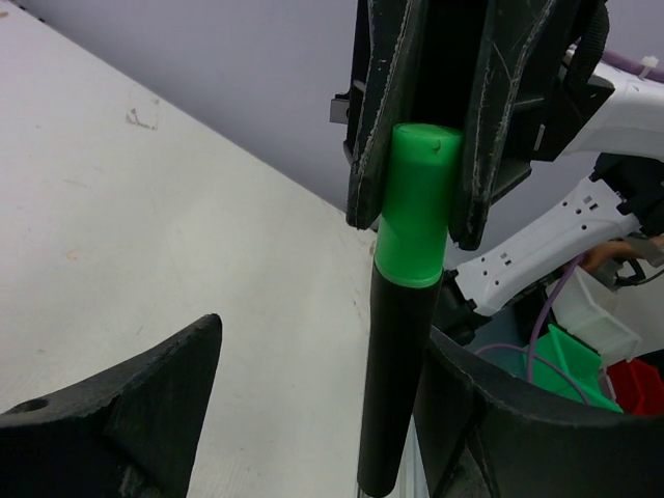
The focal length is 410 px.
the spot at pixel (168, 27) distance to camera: 25.6 in.
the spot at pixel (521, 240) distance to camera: 18.3 in.
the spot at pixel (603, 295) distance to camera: 31.3 in.
